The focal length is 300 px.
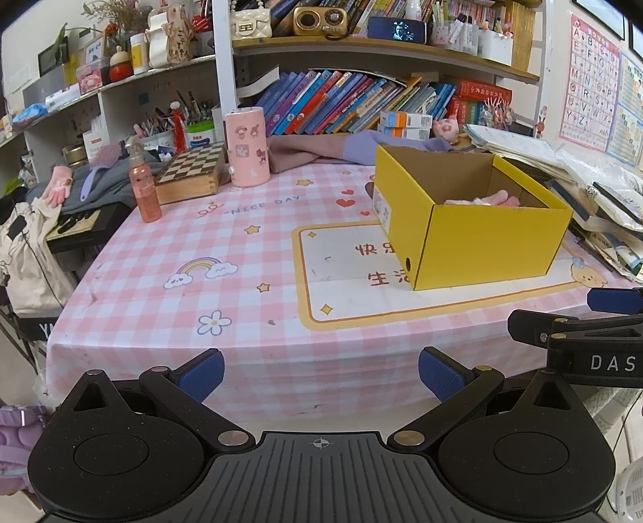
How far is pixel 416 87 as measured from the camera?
0.727 meters

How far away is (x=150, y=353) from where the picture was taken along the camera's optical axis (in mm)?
294

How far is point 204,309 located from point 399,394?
26.5 centimetres

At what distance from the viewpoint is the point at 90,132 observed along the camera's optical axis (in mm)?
695

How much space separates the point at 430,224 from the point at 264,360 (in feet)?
0.743

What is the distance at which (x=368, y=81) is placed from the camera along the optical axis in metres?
0.713

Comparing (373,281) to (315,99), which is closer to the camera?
(373,281)

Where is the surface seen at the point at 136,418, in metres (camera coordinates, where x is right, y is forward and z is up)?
(-0.048, 0.060, -0.036)

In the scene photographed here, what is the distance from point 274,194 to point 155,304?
32.8cm

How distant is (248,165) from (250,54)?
0.412 meters

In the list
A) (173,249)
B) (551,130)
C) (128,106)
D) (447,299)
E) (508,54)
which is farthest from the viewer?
(551,130)

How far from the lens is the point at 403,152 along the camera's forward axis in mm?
453

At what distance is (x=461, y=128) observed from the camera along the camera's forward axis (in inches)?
30.64

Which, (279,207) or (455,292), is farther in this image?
(279,207)

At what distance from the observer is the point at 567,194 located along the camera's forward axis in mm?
485

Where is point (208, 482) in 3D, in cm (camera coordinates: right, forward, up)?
(-2.2, 4.5, -3.9)

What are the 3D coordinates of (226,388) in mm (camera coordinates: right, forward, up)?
(-115, 327, -131)

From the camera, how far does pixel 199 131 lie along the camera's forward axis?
0.749m

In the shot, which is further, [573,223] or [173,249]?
[573,223]

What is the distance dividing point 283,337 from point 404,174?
243 millimetres

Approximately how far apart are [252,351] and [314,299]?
9.5cm

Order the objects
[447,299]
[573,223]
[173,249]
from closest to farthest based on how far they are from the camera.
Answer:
1. [447,299]
2. [173,249]
3. [573,223]

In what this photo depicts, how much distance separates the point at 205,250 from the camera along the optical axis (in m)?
0.432
